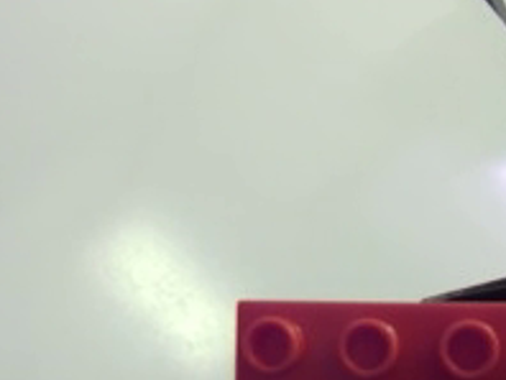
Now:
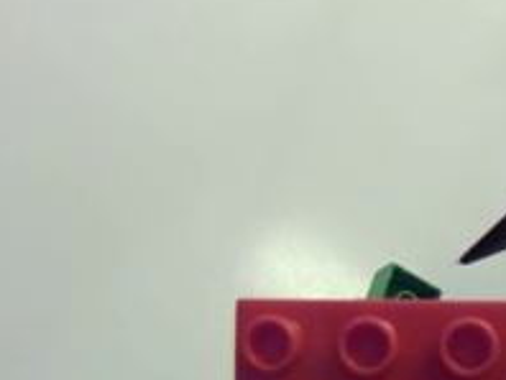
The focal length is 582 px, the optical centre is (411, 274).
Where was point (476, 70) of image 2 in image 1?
[345, 99]
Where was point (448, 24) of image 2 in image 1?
[327, 46]
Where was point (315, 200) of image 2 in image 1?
[145, 219]
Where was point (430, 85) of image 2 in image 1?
[292, 109]
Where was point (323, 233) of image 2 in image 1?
[147, 256]
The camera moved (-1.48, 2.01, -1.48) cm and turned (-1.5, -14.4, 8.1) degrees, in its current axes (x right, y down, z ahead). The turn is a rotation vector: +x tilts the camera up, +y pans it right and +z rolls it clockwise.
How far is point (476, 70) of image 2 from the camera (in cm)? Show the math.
In image 1: (345, 99)
Lens distortion: too large to triangulate
Estimated depth ≈ 46.9 cm
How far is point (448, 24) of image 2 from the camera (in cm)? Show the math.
In image 1: (327, 46)
Lens distortion: too large to triangulate
Estimated depth ≈ 49.0 cm
